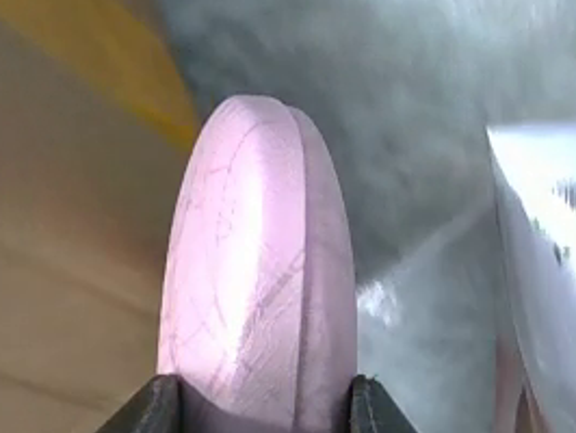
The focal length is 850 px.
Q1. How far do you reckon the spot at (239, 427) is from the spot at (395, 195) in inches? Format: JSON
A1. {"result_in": 5.6}

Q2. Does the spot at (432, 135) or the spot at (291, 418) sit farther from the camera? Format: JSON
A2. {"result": "spot at (432, 135)"}

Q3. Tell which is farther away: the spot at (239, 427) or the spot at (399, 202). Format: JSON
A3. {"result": "spot at (399, 202)"}

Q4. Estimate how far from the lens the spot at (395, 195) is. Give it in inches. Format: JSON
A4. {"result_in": 10.5}

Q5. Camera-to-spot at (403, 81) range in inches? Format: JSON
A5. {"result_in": 10.3}

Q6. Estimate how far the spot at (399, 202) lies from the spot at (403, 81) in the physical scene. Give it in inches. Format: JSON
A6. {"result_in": 1.4}

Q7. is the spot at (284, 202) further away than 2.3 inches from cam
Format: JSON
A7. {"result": true}

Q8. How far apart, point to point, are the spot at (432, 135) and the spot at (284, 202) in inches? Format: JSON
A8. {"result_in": 4.9}

